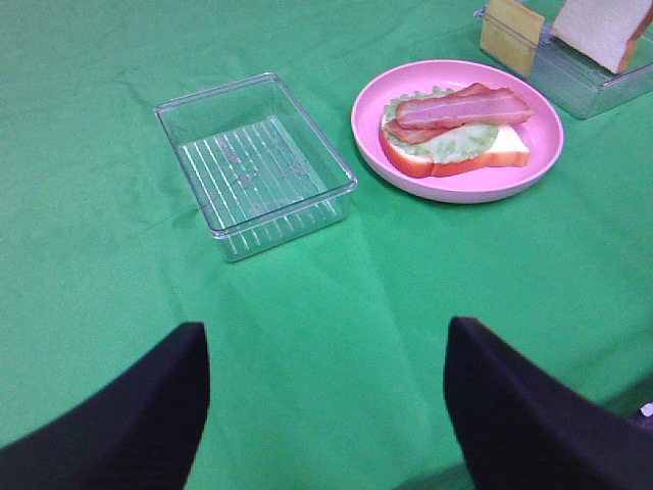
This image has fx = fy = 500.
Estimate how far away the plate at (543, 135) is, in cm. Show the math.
True span ≈ 20.7 cm
Edges: (353, 131), (562, 131)
Span in the image = 562 - 353 = 209 px
Distance from the camera = focal length · true span / span in the image = 500 · 20.7 / 209 = 49.5 cm
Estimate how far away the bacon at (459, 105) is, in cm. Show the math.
True span ≈ 13.0 cm
Edges: (397, 110), (524, 101)
Span in the image = √((524 - 397)² + (110 - 101)²) = 127 px
Distance from the camera = focal length · true span / span in the image = 500 · 13.0 / 127 = 51.2 cm
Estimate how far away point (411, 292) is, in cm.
41.7
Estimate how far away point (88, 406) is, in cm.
8.1
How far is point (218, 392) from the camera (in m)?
0.365
